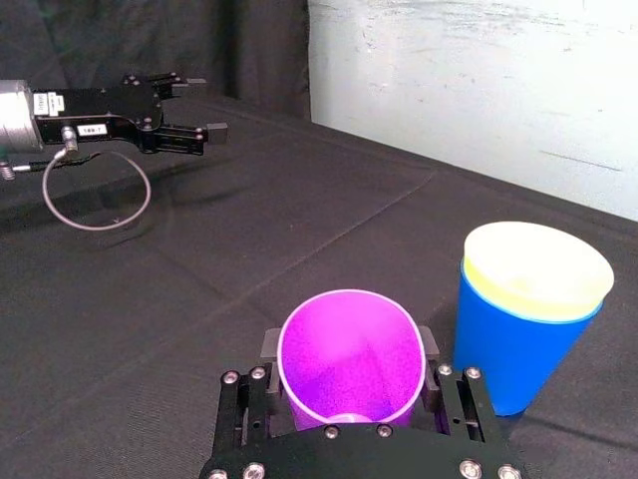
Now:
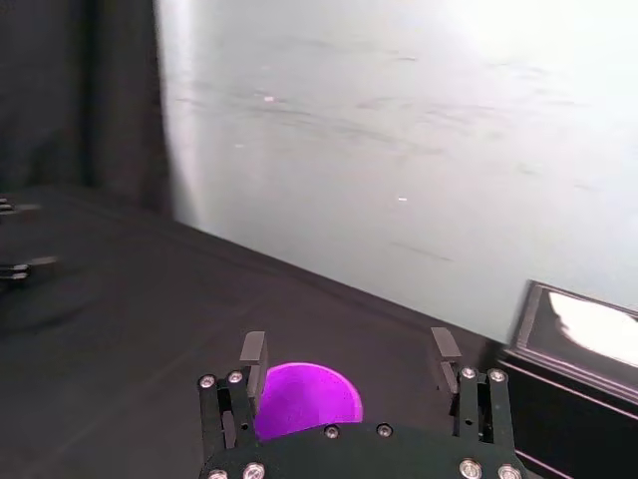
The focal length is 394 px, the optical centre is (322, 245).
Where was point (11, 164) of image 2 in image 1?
[161, 72]
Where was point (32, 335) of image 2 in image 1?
[201, 207]
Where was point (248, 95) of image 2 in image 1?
out of view
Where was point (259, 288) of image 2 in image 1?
[410, 180]
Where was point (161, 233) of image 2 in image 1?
[300, 131]
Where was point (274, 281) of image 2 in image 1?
[425, 175]
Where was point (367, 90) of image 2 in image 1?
out of view
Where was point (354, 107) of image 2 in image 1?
out of view
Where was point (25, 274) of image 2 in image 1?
[202, 136]
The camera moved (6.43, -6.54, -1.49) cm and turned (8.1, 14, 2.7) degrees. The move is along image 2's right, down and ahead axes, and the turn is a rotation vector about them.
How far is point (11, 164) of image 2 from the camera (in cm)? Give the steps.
Match in image 1: (161, 72)
Lens distortion: small
Corrected for the turn = (161, 72) rotated by (-8.1, -14, -2.7) degrees = (38, 126)
Parallax in y = 126 - 164 = -38 px
Pixels from centre = 126 - 245 = -119 px
Depth = (focal length × move down - pixels from centre × move ahead) / parallax = (394 × (-6.54) - (-119) × (-1.49)) / (-38) = (-2576.76 - 177.31) / (-38) = -2754.07 / (-38) = 72.5 cm
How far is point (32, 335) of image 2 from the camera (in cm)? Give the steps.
Match in image 1: (201, 207)
Lens distortion: small
Corrected for the turn = (201, 207) rotated by (-8.1, -14, -2.7) degrees = (84, 271)
Parallax in y = 271 - 335 = -64 px
Pixels from centre = 271 - 245 = 26 px
Depth = (focal length × move down - pixels from centre × move ahead) / parallax = (394 × (-6.54) - 26 × (-1.49)) / (-64) = (-2576.76 - (-38.74)) / (-64) = -2538.02 / (-64) = 39.7 cm
